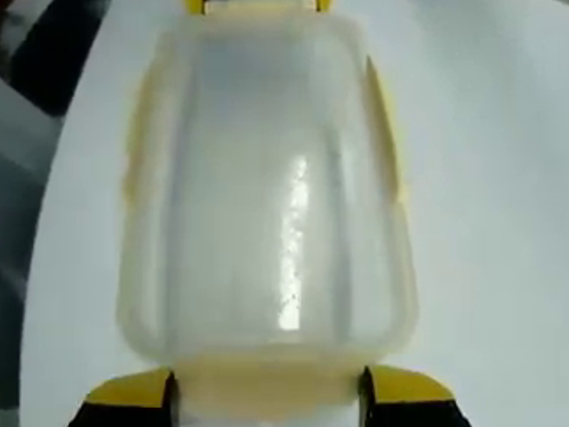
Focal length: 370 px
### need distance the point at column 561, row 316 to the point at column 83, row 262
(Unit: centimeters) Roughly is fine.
34 cm

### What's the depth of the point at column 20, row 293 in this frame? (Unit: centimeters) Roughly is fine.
22 cm.

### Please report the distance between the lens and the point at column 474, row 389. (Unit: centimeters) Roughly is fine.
Its depth is about 20 cm.

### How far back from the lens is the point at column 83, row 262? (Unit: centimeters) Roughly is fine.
About 22 cm.

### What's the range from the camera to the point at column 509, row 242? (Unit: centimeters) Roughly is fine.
I'd estimate 24 cm.

